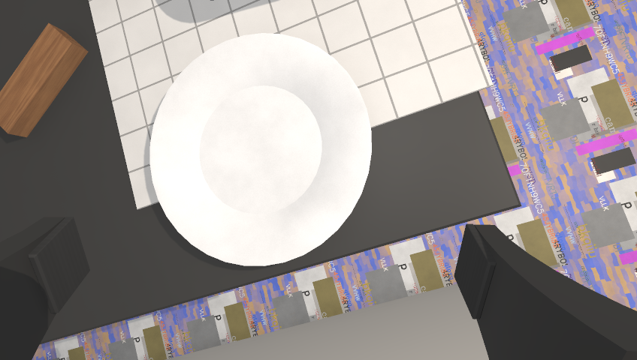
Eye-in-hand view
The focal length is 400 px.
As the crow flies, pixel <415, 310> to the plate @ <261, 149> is 74.5 cm.
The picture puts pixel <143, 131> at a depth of 37.3 cm.
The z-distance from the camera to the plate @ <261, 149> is 34.2 cm.
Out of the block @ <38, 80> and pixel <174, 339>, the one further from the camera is pixel <174, 339>.
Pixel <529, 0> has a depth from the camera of 113.1 cm.
